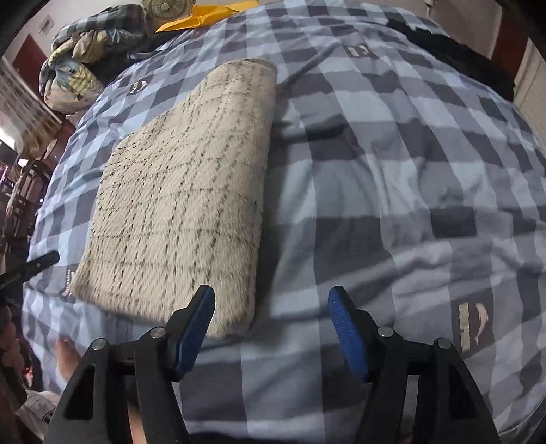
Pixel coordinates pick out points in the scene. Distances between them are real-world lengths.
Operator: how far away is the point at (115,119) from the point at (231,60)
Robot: About 11.4 in.
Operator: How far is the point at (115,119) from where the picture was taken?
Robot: About 14.2 in.
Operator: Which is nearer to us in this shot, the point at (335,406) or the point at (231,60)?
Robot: The point at (335,406).
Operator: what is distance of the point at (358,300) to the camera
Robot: About 5.6 in.
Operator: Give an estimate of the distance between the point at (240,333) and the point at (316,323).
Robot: About 2.2 in.
